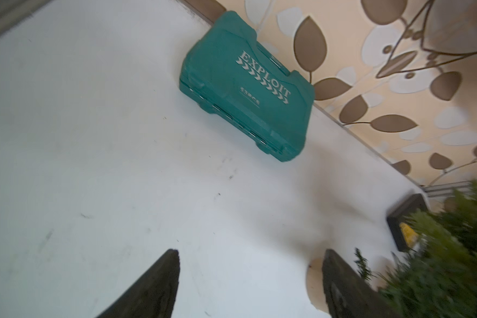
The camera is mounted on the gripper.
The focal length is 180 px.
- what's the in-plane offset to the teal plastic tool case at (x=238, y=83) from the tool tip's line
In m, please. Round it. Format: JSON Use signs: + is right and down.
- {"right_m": -0.02, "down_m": -0.06}
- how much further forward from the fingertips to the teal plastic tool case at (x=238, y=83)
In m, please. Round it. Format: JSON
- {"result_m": 0.25}
